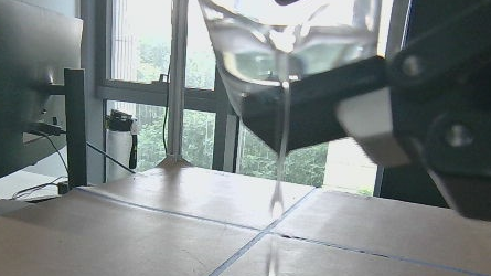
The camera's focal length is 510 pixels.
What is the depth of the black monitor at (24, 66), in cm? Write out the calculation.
Actual span ≈ 31.3 cm
Opposite edges: (23, 166), (25, 3)
Span in the image = √((25 − 23)² + (166 − 3)²) = 163 px
Depth = focal length × actual span ÷ span in the image = 510 × 31.3 ÷ 163 = 97.9 cm
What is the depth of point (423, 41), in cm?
11.3
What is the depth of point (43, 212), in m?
0.881
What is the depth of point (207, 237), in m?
0.828
